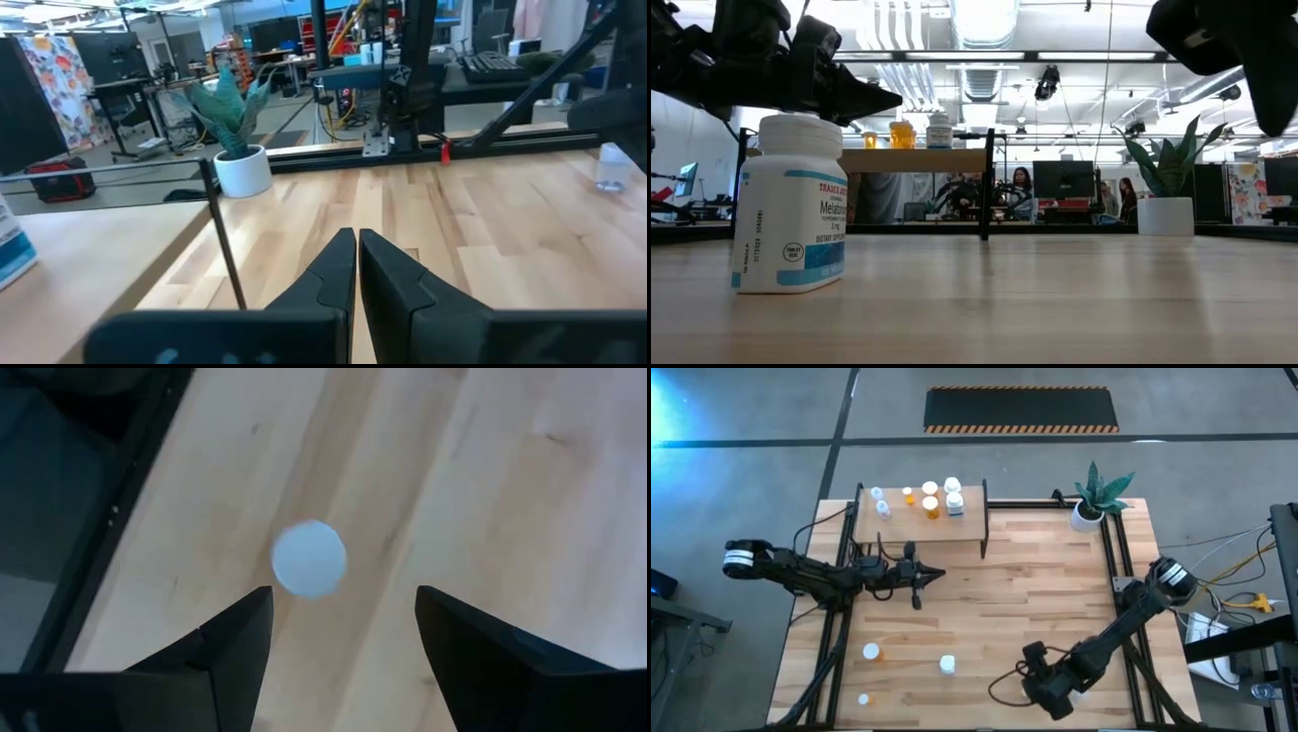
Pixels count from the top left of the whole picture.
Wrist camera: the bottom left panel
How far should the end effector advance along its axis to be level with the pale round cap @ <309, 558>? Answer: 1.2cm.
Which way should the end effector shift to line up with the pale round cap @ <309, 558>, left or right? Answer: Left.
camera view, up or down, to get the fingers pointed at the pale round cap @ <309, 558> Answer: Up.
